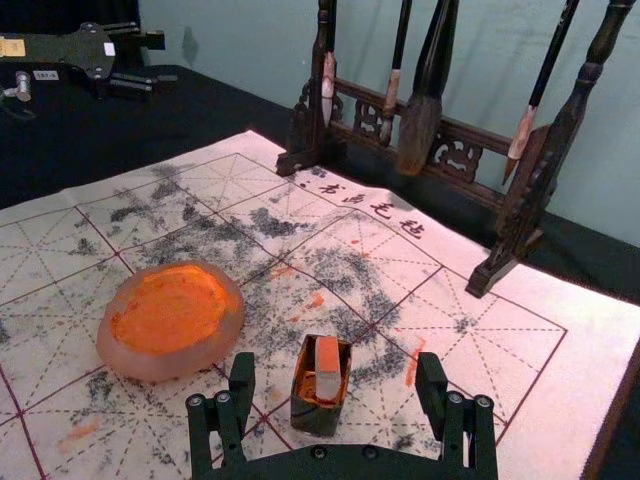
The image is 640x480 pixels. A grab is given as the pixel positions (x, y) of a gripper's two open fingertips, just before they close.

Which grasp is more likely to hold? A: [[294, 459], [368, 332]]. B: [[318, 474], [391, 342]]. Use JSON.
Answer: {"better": "A", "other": "slips"}

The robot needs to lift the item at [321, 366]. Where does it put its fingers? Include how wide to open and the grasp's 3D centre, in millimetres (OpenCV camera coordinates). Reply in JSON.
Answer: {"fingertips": [[278, 372], [368, 391]], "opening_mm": 49, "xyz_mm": [3, 76, 210]}

